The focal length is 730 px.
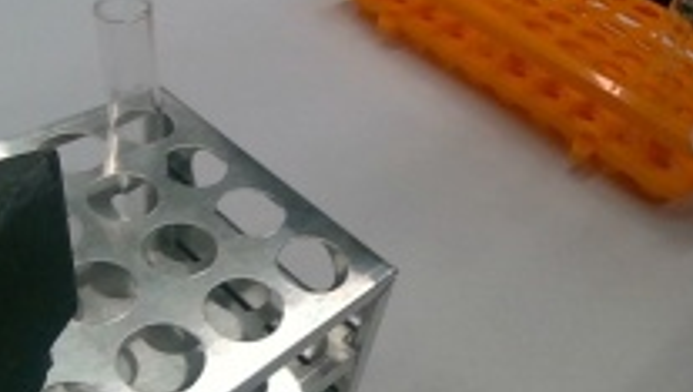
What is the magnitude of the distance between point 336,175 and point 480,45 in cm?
13.4

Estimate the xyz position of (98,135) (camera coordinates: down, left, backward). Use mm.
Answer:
(-17, 71, -208)

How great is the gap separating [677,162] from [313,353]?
0.231m

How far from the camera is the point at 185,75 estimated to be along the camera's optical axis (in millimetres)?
369

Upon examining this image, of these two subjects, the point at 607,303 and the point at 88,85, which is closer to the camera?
the point at 607,303

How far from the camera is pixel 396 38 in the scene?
0.435 metres

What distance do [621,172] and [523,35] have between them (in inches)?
3.42

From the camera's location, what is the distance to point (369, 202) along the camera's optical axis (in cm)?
32.4

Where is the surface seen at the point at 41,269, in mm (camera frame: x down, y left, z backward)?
(8, 34, -81)

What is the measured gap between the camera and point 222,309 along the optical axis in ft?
0.574

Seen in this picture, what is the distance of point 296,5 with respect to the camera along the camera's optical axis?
446 millimetres

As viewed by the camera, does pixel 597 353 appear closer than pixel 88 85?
Yes

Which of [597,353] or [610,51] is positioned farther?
[610,51]

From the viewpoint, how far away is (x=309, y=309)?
0.177 meters

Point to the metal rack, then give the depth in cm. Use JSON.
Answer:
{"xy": [209, 316], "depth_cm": 17.2}

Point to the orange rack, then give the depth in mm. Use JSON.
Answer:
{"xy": [544, 15], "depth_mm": 389}

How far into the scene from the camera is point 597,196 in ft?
1.176

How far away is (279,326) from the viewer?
0.561 feet

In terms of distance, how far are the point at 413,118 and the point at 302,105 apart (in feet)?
0.190
